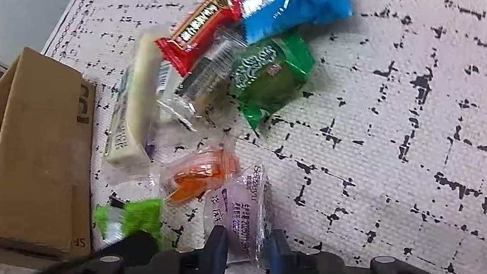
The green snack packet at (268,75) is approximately 47 millimeters in width.
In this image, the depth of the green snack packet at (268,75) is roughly 176 millimeters.
